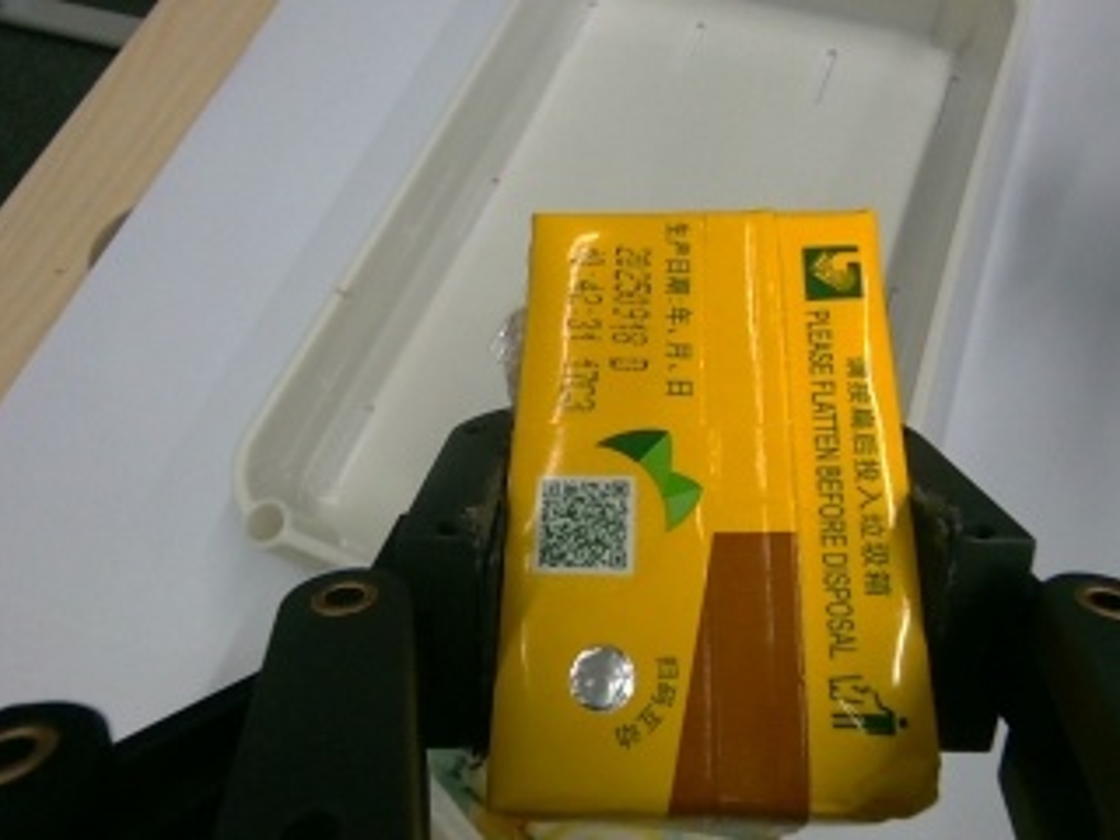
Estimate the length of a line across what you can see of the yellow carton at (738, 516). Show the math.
Physical span ~ 4.2 cm
Endpoints: (509, 516), (908, 516)
Span in pixels = 908 - 509 = 399 px
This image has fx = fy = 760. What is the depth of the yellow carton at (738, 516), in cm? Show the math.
Distance from the camera = focal length * physical span / span in pixels = 760 * 4.2 / 399 = 8.0 cm
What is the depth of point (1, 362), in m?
0.336
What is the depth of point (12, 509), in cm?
28.6
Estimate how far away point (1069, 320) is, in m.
0.285
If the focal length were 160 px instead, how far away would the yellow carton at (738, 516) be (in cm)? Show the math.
Distance from the camera = focal length * physical span / span in pixels = 160 * 4.2 / 399 = 1.7 cm
